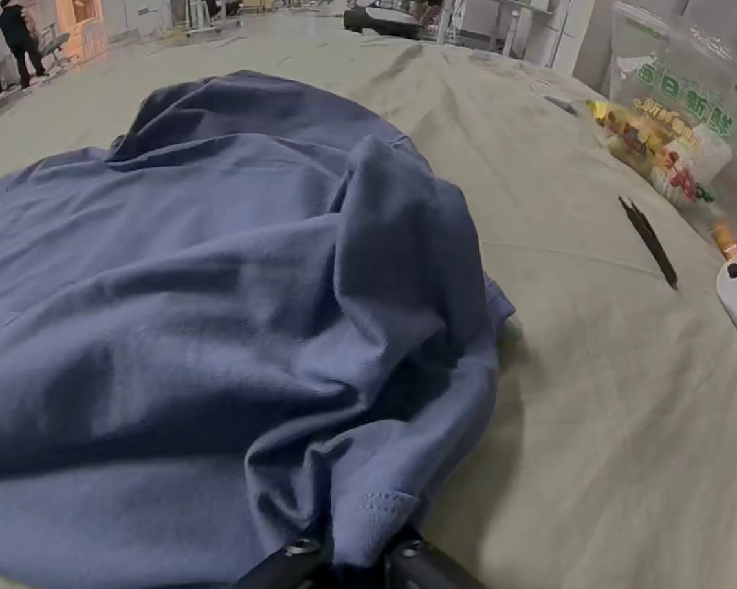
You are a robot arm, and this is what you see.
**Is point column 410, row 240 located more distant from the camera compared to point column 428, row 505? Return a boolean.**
true

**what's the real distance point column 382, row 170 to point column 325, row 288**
about 1.9 in

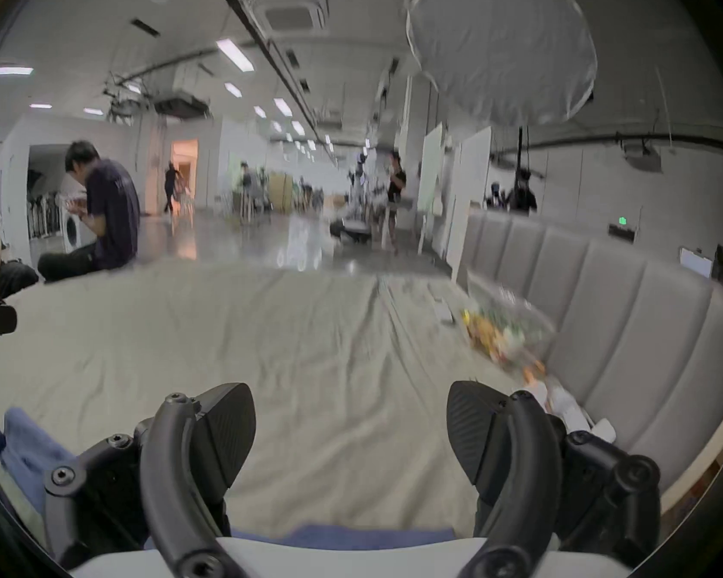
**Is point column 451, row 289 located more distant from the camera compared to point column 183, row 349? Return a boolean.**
true

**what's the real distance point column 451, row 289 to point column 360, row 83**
about 287.5 in

